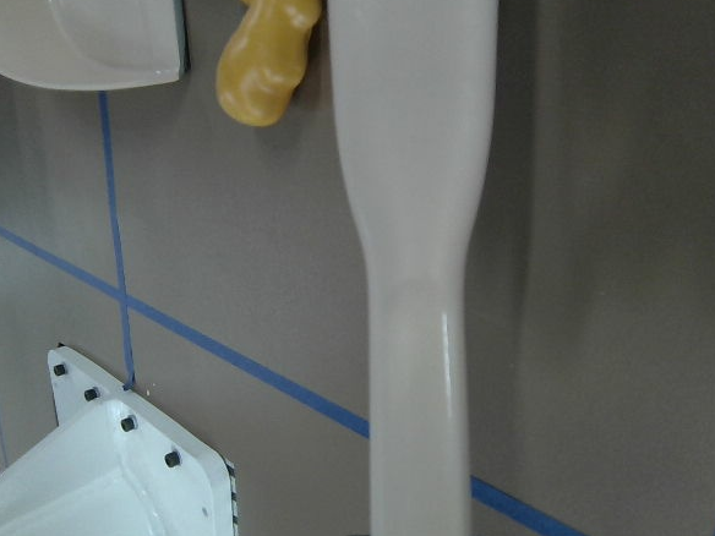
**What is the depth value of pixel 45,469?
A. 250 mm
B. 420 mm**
B

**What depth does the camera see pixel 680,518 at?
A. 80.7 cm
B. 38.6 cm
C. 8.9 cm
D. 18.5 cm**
D

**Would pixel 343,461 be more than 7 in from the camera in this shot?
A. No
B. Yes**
B

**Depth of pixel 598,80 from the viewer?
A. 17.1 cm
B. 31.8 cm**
A

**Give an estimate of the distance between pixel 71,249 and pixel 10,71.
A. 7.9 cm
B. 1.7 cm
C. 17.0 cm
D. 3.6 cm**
C

